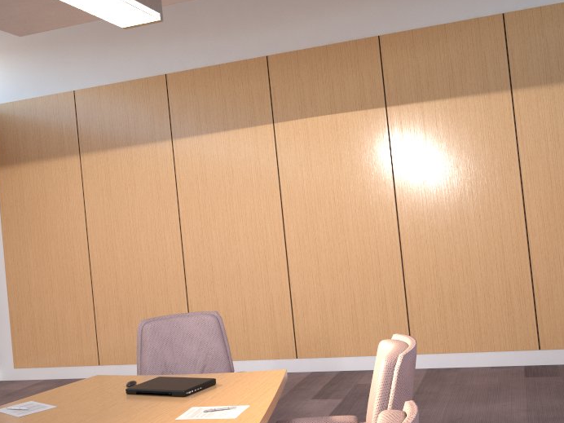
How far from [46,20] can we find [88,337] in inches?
140

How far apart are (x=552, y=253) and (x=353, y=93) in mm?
2245

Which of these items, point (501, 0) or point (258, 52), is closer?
point (501, 0)

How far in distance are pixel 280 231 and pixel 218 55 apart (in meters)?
1.83

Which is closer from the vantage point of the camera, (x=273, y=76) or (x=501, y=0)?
(x=501, y=0)

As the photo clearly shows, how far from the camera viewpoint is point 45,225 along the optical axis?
304 inches

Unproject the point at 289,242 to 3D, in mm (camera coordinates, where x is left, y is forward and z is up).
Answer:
(-73, 6888, -294)

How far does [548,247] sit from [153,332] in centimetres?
370

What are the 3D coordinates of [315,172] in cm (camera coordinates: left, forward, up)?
(-31, 680, 37)

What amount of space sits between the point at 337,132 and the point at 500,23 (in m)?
1.70

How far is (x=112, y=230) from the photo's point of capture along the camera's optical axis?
7.47m

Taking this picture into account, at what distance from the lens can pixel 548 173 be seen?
6183 millimetres

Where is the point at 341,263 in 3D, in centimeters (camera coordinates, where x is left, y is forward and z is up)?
(-55, 674, -48)

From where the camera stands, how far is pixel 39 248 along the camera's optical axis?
775cm

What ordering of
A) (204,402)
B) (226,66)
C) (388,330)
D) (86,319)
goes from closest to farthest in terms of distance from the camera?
(204,402) → (388,330) → (226,66) → (86,319)

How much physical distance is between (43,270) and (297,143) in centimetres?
313

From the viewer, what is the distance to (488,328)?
6347mm

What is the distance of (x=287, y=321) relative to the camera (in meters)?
6.91

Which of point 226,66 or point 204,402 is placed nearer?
point 204,402

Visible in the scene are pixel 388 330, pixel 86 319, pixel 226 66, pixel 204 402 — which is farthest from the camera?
pixel 86 319

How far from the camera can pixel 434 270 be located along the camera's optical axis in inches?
255

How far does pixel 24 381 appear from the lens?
7737 millimetres

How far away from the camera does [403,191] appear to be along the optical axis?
6.55 meters
